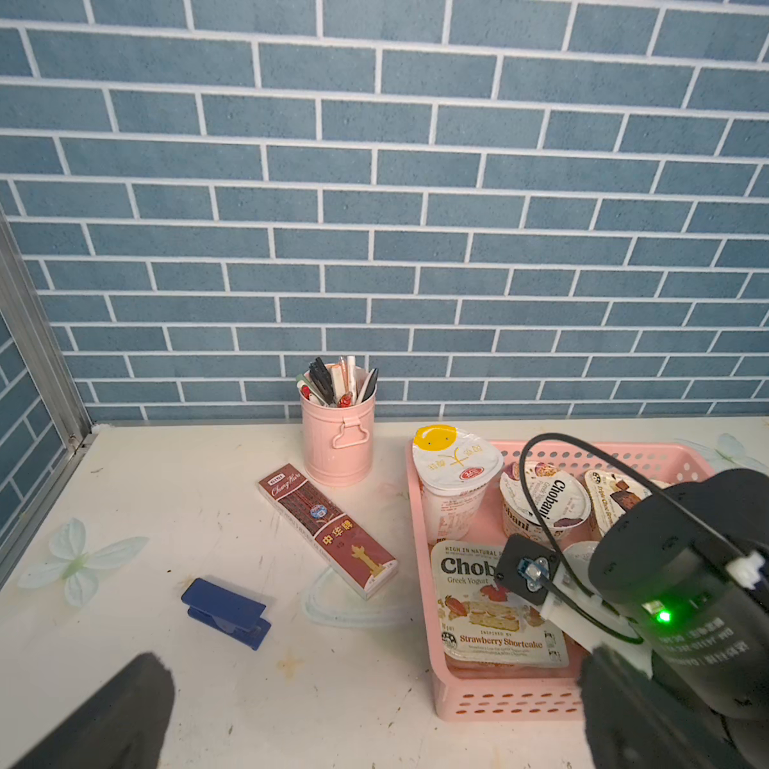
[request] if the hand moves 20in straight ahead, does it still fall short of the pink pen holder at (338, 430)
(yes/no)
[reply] No
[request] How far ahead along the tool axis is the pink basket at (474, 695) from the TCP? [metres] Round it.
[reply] 0.13m more.
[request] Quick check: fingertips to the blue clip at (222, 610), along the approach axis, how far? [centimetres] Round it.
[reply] Roughly 21cm ahead of the tips.
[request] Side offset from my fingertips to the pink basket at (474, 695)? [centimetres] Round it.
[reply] It's 7cm right.
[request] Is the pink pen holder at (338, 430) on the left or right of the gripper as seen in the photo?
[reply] Left, no doubt.
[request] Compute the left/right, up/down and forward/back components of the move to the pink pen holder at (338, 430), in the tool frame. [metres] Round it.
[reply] Move 0.04m left, 0.16m down and 0.38m forward.
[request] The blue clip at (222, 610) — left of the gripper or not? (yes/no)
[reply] Yes
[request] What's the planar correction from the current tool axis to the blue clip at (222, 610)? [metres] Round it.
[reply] You'd move 0.14m left and 0.24m down.
